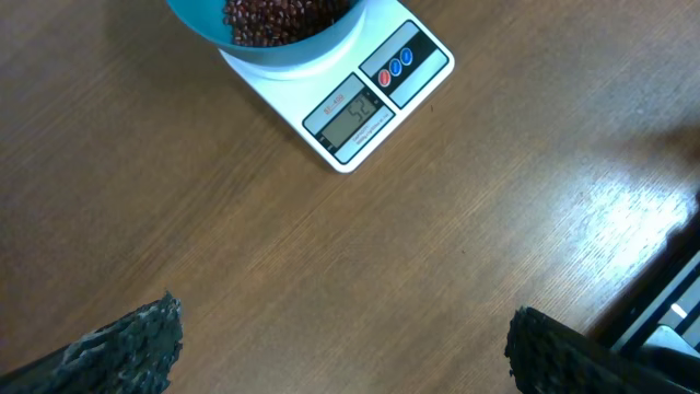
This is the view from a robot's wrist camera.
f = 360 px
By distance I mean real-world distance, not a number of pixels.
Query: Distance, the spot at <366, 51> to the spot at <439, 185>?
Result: 14.0 cm
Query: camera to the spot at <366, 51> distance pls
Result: 32.6 cm
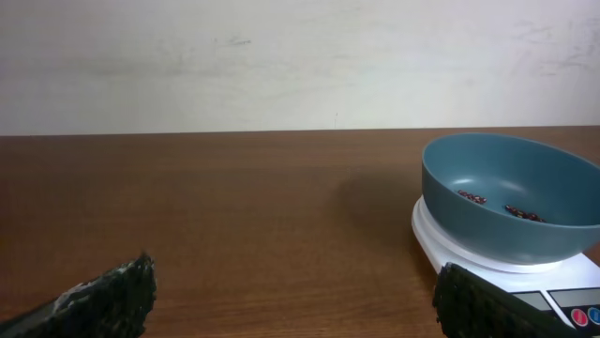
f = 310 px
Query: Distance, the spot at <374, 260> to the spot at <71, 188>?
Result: 43.2 cm
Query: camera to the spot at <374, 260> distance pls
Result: 32.8 cm
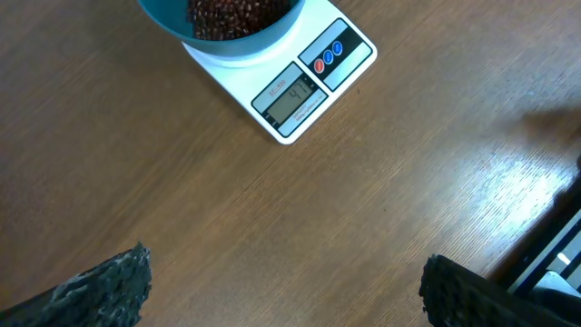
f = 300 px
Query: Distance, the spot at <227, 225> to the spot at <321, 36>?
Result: 23.5 cm
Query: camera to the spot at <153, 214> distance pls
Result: 33.1 cm
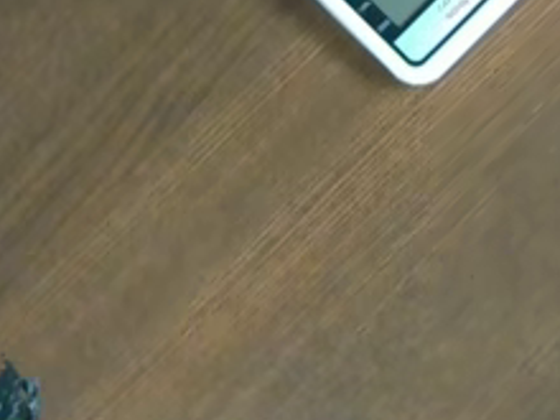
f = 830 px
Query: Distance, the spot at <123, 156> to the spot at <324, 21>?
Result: 9.8 cm
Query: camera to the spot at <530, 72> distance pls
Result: 31.8 cm
